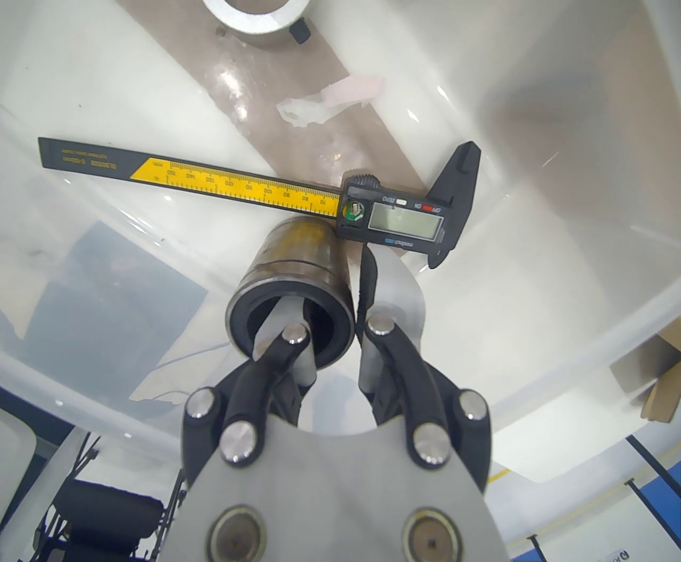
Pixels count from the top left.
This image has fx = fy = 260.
Prompt: How far does the camera sit from the surface at (430, 456)?
Response: 5.4 cm

Prompt: How far does the camera sit from the dark metal sleeve at (298, 265)?
Response: 9.7 cm

Prompt: How far does the camera sit from the surface at (231, 394)?
Response: 7.4 cm

Prompt: How far does the camera sit from the surface at (382, 113)?
Response: 12.8 cm

Prompt: How far does the camera sit from the surface at (486, 87)?
Response: 12.3 cm

